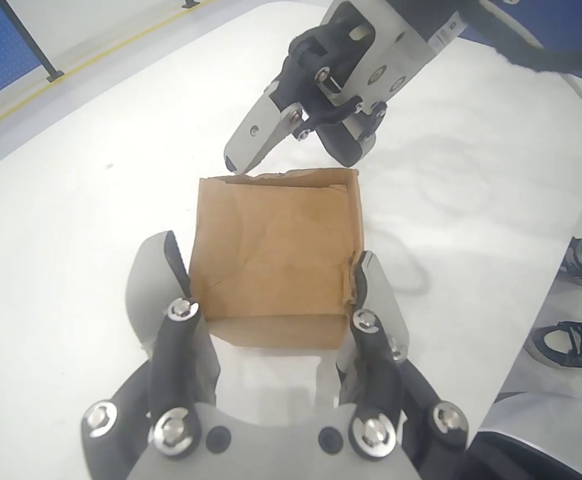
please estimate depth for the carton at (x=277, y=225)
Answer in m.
0.133
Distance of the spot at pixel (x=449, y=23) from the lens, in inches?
5.0
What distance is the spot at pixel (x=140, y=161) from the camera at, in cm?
30.6
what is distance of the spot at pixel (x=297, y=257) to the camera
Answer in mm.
124
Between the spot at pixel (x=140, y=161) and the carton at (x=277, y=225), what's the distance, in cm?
25.9
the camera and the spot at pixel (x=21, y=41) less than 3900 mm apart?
yes
